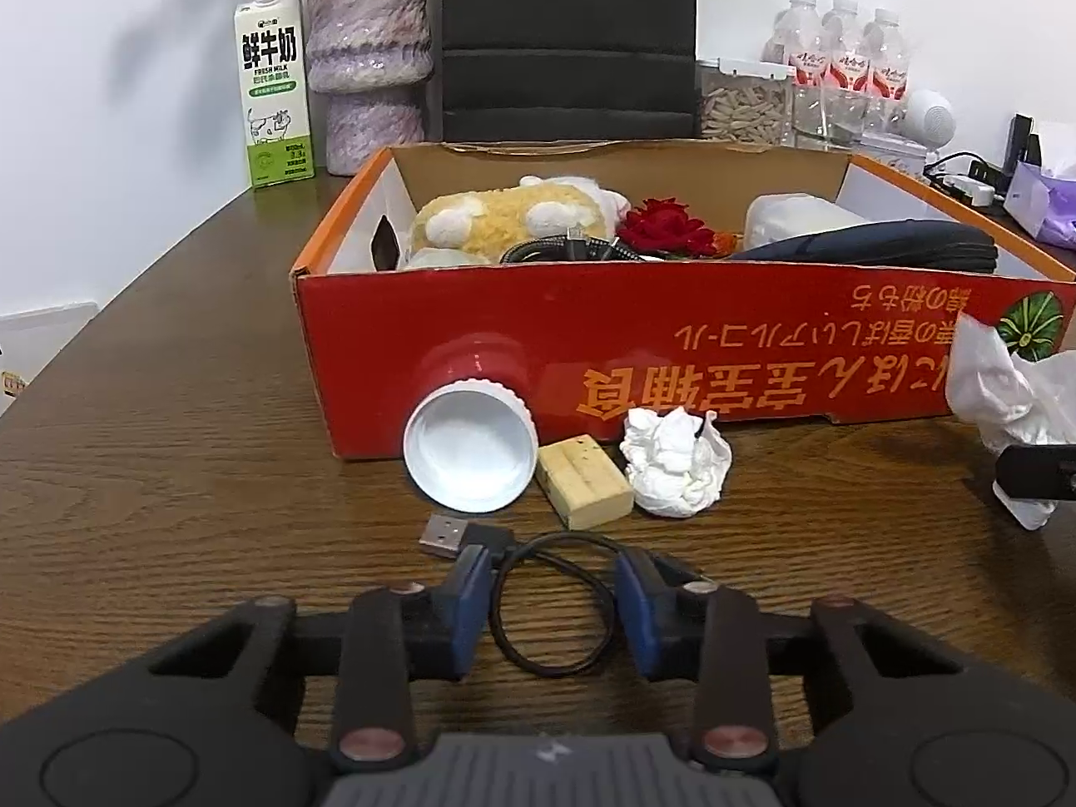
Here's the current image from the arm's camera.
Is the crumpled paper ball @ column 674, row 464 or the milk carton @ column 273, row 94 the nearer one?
crumpled paper ball
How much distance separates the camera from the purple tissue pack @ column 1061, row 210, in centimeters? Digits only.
50.8
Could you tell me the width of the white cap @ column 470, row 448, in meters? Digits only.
0.042
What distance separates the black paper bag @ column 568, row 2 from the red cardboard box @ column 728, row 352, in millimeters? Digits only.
496
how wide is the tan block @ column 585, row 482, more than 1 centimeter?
Yes
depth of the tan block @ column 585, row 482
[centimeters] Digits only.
19.1
